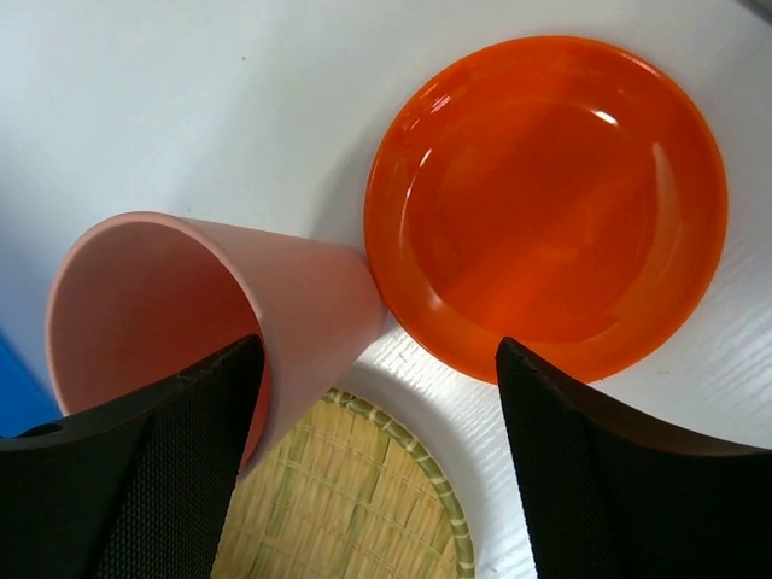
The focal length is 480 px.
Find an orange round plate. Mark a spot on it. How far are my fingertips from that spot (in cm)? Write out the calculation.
Where the fingertips would meet: at (378, 346), depth ~ 14.9 cm
Orange round plate: at (545, 208), depth ~ 21.2 cm
Ahead = object depth - fingertip depth = 21.2 - 14.9 = 6.3 cm
Right of the fingertips ~ 7.3 cm
Down from the fingertips ~ -5.4 cm
Distance = sqrt(ahead**2 + right**2 + down**2) = sqrt(6.3**2 + 7.3**2 + (-5.4)**2) = 11.1 cm
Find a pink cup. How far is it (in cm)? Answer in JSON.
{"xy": [157, 290], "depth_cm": 17.5}
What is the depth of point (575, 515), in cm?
8.2
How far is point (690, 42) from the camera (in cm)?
19.3
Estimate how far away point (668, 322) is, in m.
0.194
